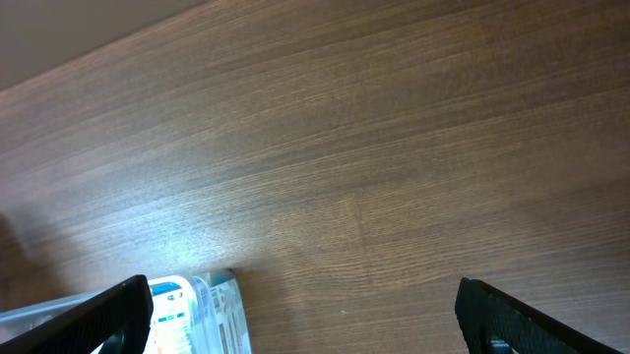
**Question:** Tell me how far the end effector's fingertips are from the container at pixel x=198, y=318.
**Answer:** 219 mm

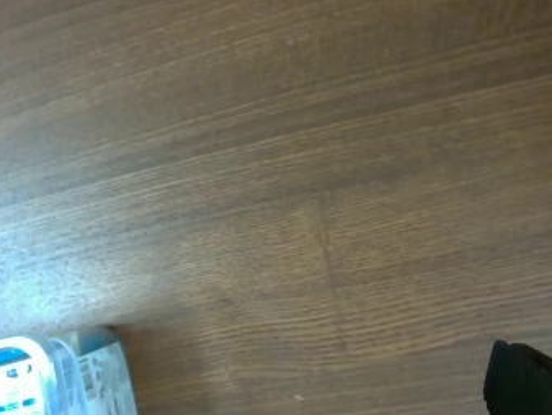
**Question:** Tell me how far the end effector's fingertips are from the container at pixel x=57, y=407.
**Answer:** 219 mm

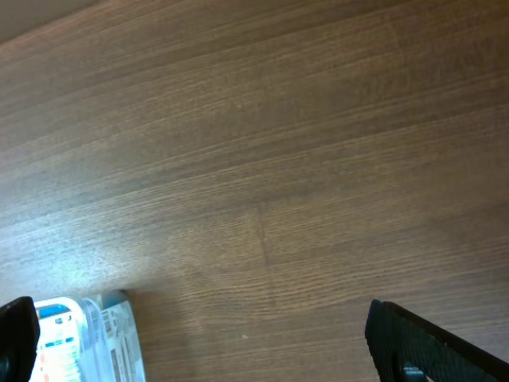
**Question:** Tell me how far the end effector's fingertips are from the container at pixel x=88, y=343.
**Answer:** 219 mm

